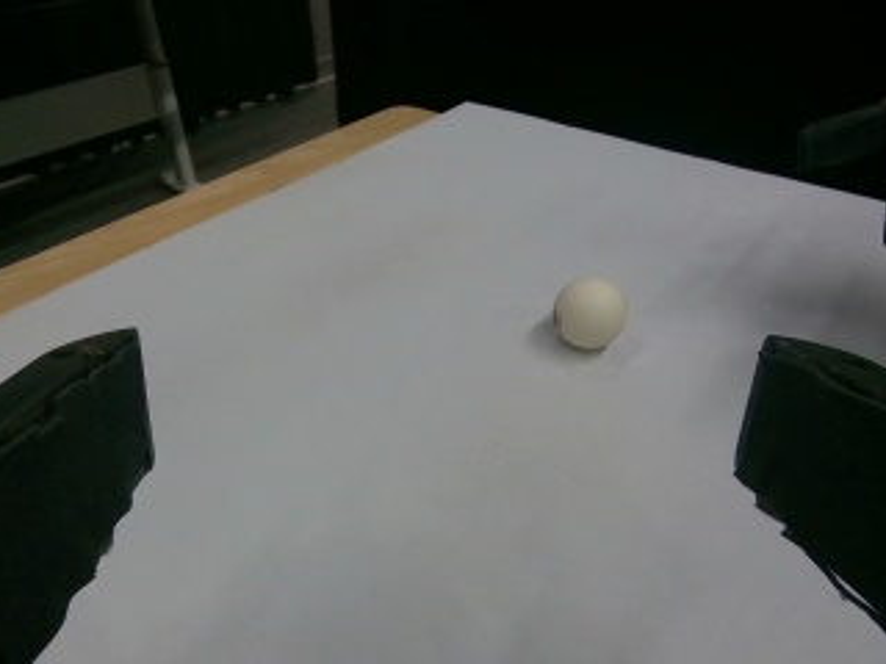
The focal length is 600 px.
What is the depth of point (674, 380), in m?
0.32
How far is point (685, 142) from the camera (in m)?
0.92
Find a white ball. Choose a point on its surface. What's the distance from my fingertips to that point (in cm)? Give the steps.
Where the fingertips would meet: pixel (438, 372), depth ≈ 11.4 cm
White ball: pixel (588, 302), depth ≈ 32.0 cm
Ahead = object depth − fingertip depth = 32.0 − 11.4 = 20.6 cm
Right of the fingertips ≈ 9.7 cm
Down from the fingertips ≈ -2.3 cm
Total distance = √(ahead² + right² + down²) = √(20.6² + 9.7² + (-2.3)²) = 22.9 cm
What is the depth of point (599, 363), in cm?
33.4
